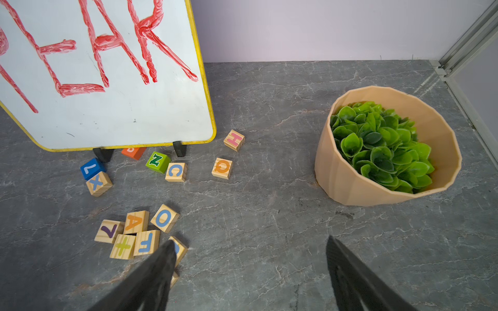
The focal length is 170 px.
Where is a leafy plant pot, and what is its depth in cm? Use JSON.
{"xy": [350, 188], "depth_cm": 20.8}
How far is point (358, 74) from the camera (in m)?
0.412
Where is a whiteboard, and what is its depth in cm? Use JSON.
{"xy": [85, 95], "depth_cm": 27.5}
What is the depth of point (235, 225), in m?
0.277
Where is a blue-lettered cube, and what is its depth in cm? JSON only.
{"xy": [92, 167], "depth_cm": 32.1}
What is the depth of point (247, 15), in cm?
37.9
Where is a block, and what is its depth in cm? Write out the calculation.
Pixel: (111, 228)
Edges: (98, 229), (122, 233)
Size in pixels = sqrt((122 - 98)**2 + (233 - 229)**2) = 24 px
Actual size ~ 3.7 cm
Distance from the camera = focal length * actual size / size in pixels = 170 * 3.7 / 24 = 26.2 cm
